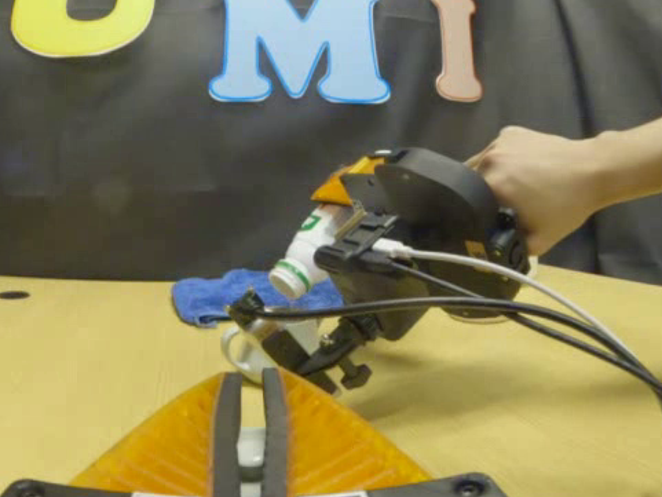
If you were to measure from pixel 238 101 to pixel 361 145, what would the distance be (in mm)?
273

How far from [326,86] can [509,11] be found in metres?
0.639

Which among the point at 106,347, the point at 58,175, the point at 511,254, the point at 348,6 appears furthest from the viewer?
the point at 348,6

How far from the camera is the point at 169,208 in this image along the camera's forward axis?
0.788 meters

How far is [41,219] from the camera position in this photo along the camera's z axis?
2.338ft

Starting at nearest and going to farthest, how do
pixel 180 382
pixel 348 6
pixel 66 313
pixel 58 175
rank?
pixel 180 382
pixel 66 313
pixel 58 175
pixel 348 6

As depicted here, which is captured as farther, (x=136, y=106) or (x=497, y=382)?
(x=136, y=106)

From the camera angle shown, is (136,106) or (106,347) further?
(136,106)

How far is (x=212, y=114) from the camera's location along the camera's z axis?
0.772 m

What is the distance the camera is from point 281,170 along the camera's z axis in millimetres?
837

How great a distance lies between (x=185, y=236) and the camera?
2.662 feet

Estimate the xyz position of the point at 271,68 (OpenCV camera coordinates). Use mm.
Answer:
(-109, -405, 791)

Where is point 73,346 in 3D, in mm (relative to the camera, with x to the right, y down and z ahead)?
(-304, 151, 457)

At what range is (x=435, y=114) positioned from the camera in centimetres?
92.8

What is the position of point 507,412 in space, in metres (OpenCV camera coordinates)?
(0.166, 0.173, 0.351)

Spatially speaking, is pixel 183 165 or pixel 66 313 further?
pixel 183 165

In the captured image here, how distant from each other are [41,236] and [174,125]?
0.371 meters

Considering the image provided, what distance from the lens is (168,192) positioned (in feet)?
2.552

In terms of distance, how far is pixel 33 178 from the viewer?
683 mm

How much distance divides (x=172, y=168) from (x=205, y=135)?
3.82 inches

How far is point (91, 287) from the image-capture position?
28.89 inches

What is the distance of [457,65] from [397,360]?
31.57 inches

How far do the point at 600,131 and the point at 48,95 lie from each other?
4.169 feet
